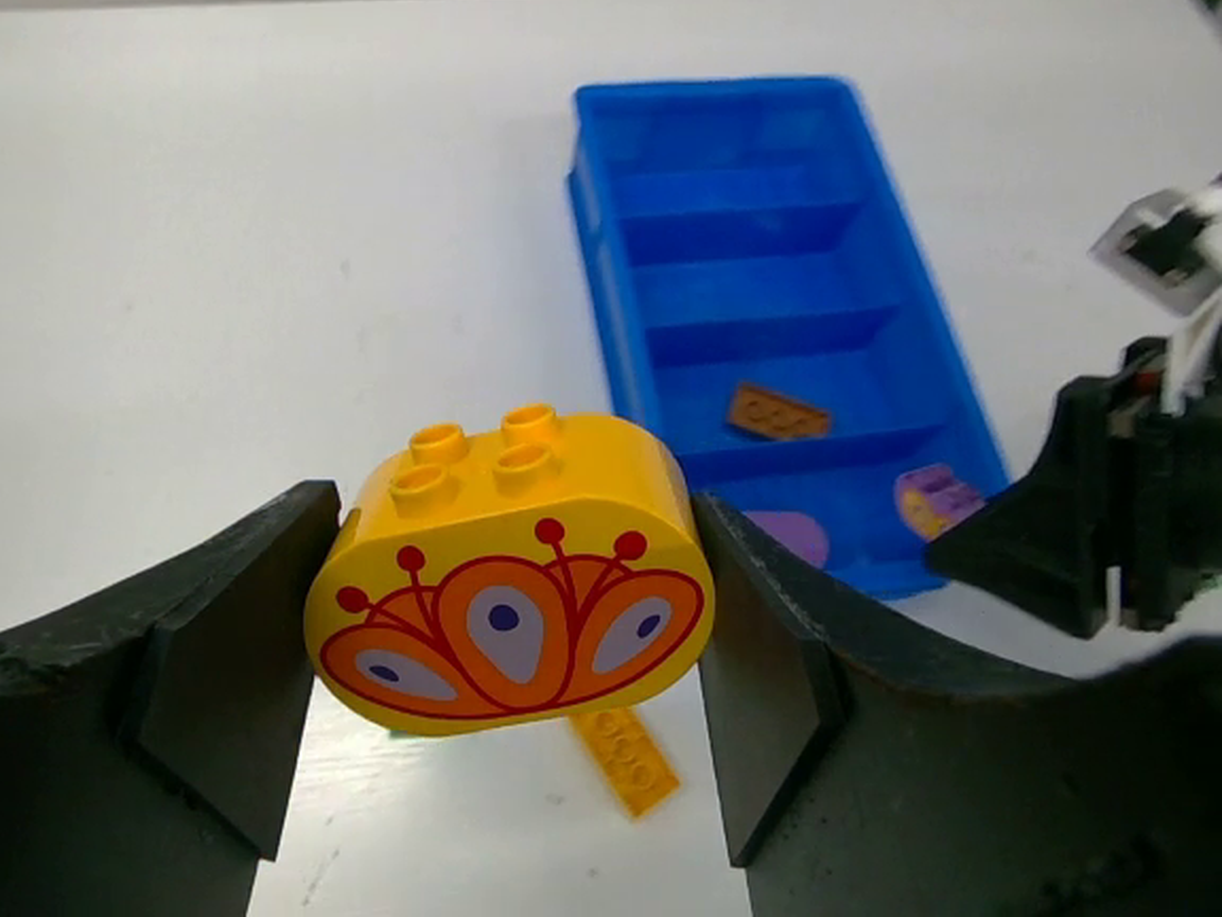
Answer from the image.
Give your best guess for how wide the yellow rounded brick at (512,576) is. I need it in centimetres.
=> 5.8
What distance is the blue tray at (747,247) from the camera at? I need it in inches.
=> 23.0
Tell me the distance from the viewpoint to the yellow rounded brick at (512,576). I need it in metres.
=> 0.121
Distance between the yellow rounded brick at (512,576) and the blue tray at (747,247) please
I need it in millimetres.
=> 505
